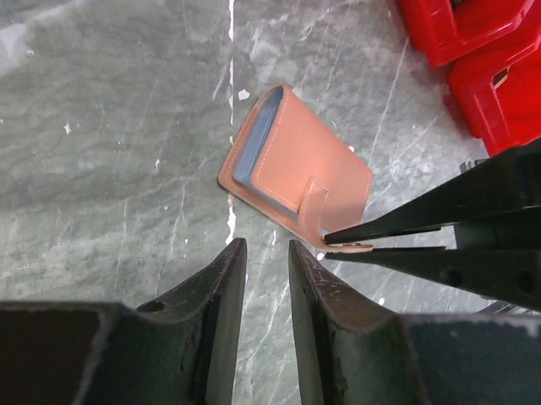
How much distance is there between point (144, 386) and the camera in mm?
47

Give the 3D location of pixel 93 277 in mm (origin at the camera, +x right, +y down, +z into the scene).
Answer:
(-95, 39, 177)

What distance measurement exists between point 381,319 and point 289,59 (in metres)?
0.215

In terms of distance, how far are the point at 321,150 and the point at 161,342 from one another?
0.197 meters

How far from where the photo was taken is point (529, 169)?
11.2 cm

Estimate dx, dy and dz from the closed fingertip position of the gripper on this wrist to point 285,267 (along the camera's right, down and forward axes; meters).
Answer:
(0.011, 0.030, 0.106)

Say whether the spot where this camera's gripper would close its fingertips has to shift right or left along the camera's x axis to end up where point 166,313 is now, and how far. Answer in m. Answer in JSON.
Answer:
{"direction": "left", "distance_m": 0.023}

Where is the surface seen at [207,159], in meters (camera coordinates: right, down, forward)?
(-0.039, -0.028, 0.208)

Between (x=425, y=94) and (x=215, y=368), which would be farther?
(x=425, y=94)

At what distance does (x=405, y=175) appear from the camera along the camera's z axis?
0.335 m

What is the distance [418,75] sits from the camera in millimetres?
331

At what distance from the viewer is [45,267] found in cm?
16.3

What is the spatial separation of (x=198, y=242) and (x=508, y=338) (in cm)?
19.2

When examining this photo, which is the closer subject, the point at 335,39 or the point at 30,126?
the point at 30,126

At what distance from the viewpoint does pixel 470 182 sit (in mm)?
133

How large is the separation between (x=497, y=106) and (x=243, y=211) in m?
0.306

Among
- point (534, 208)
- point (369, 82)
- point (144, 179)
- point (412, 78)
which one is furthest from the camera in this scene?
point (412, 78)

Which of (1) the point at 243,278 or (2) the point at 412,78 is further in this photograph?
(2) the point at 412,78

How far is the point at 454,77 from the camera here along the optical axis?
0.351m

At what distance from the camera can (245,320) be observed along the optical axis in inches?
9.39

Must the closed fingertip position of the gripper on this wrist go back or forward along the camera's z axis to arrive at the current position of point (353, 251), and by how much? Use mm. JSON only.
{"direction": "forward", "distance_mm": 40}

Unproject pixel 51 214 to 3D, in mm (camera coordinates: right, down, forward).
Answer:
(-108, 5, 163)

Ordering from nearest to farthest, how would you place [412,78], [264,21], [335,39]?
[264,21] < [335,39] < [412,78]

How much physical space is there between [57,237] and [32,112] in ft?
0.201

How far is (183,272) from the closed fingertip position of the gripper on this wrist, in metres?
0.083

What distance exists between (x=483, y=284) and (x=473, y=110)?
0.952 feet

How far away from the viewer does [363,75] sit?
0.930ft
